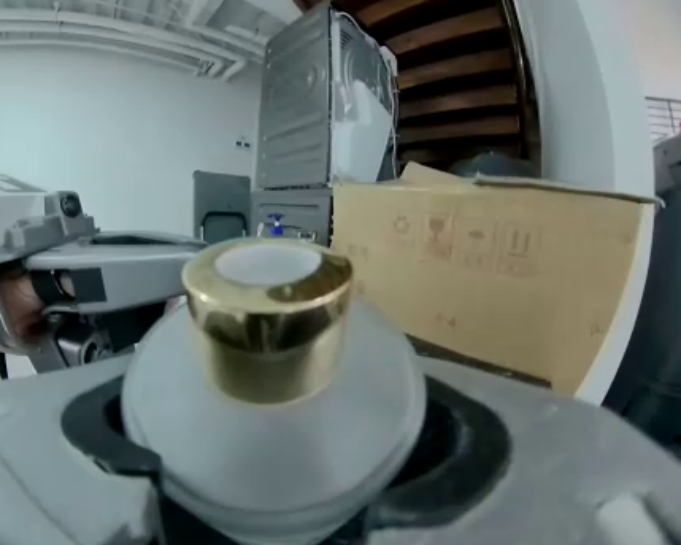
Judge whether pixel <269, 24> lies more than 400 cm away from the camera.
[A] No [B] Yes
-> A
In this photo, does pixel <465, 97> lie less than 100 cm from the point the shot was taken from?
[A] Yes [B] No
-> B
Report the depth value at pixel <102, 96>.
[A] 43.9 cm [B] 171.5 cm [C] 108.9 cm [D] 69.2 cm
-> C
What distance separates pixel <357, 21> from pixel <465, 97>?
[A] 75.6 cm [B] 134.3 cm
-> B
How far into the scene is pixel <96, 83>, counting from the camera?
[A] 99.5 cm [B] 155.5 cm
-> A
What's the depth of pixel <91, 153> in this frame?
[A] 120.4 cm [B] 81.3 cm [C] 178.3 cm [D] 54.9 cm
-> A
